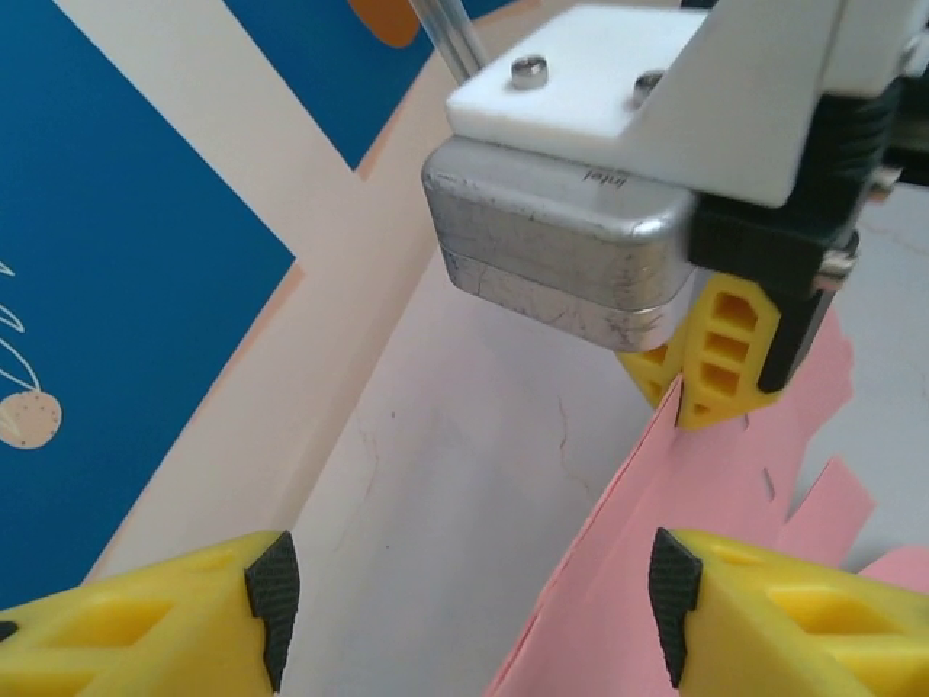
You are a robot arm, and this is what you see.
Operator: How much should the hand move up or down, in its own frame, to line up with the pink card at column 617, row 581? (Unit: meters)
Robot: Shift 0.059 m down.
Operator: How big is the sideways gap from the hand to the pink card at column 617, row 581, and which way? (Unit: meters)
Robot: Around 0.042 m to the right.
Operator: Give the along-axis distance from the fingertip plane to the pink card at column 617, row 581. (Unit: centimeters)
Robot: 4.9 cm.
